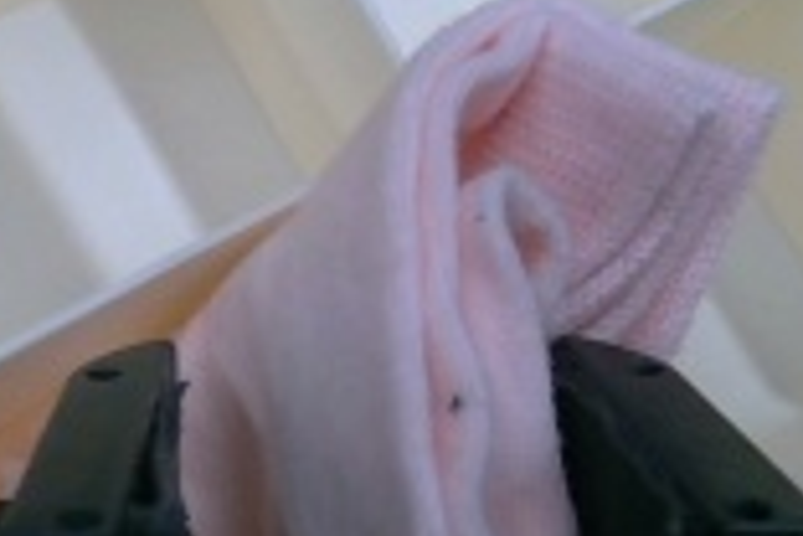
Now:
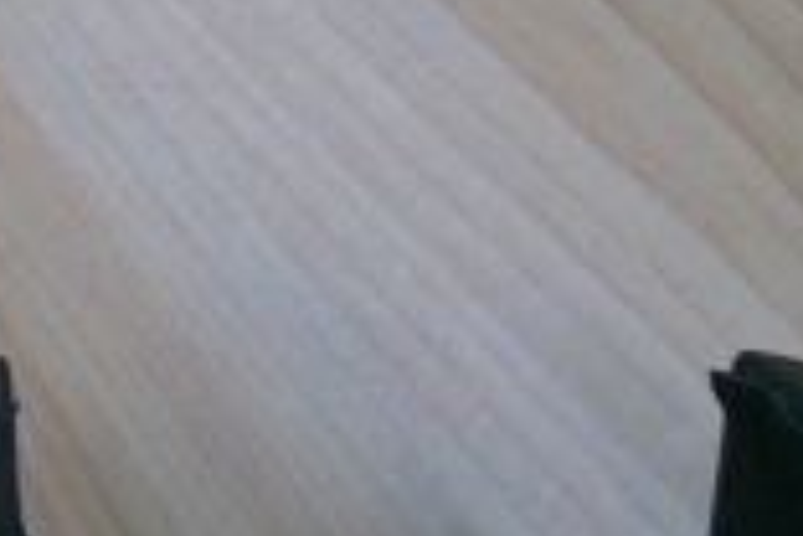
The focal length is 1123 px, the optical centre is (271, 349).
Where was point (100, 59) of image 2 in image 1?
out of view
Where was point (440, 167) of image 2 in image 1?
out of view
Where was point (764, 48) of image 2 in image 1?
out of view
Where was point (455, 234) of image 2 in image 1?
out of view
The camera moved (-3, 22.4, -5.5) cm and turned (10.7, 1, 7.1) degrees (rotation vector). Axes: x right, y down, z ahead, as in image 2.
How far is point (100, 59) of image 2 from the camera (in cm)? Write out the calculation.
In image 1: out of view, so can't triangulate
Estimated depth: about 14.6 cm
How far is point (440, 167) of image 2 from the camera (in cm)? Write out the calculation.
In image 1: out of view, so can't triangulate
Estimated depth: about 14.5 cm
